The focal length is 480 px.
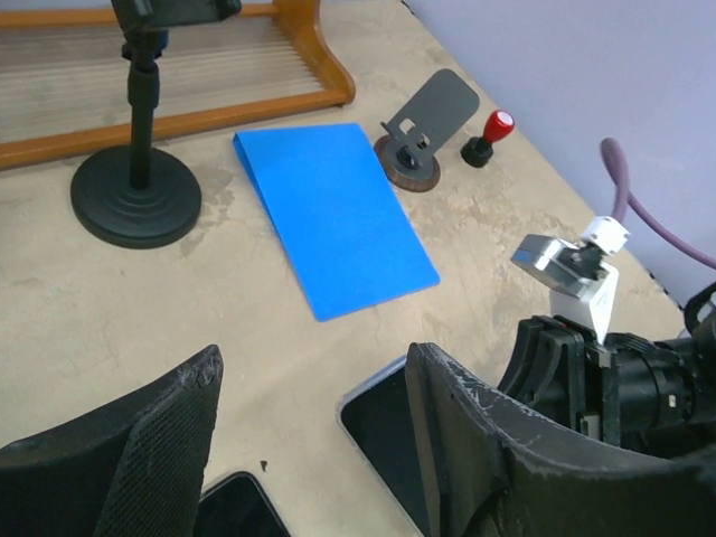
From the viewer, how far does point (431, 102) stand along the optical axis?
54.8cm

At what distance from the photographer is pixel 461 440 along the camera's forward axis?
10.7 cm

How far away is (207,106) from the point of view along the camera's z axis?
0.538m

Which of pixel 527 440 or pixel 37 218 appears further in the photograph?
pixel 37 218

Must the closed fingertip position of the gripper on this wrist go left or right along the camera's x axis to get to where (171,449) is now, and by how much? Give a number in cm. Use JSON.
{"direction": "left", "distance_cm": 2.9}

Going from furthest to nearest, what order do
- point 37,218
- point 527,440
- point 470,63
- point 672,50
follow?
point 470,63
point 672,50
point 37,218
point 527,440

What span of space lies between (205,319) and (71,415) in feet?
0.398

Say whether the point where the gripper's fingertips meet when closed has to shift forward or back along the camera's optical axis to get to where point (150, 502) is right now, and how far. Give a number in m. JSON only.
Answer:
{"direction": "back", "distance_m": 0.058}

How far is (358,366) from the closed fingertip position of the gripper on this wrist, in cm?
30.3

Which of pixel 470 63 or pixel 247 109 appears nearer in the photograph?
pixel 247 109

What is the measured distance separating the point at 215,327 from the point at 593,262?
0.968 feet

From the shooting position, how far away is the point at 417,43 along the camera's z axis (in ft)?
2.603

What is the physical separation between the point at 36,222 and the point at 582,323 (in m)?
0.429

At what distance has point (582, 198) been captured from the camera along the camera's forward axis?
0.789 metres

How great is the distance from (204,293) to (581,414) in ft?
1.013

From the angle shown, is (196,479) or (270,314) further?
(270,314)

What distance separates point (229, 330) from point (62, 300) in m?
0.133

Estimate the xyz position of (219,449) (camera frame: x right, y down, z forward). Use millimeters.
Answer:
(-105, 138, 362)

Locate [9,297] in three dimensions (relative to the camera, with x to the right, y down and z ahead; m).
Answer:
(-0.267, 0.022, 0.359)

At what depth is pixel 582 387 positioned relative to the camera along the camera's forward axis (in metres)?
0.293

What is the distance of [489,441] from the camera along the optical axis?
3.41 inches

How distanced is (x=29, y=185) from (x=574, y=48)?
73.0 centimetres

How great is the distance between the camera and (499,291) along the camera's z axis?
0.565 meters

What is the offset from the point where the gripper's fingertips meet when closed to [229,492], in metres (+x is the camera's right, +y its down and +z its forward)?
(-0.081, 0.134, 0.192)

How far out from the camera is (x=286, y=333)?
43.4 centimetres

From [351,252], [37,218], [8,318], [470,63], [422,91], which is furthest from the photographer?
[470,63]

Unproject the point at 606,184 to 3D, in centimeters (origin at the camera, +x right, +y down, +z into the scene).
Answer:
(38.8, -13.1, 75.3)
